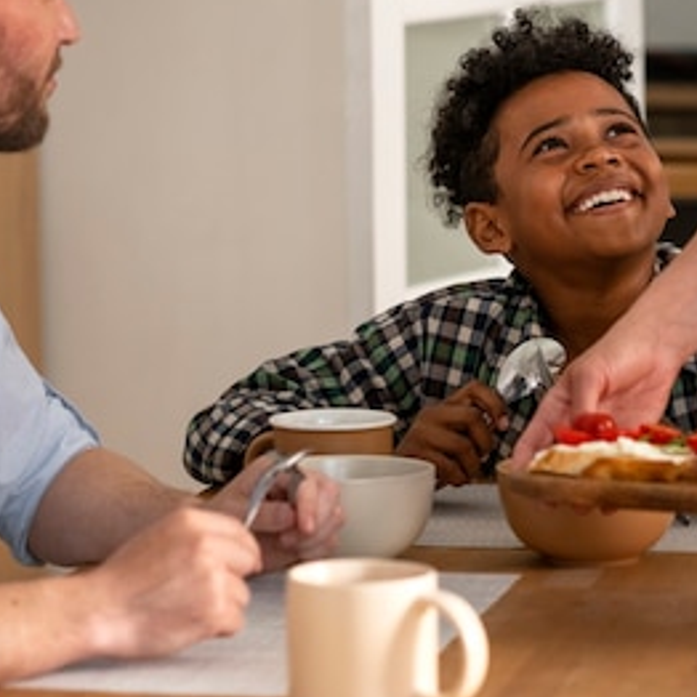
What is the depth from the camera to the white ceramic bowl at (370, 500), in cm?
187.4
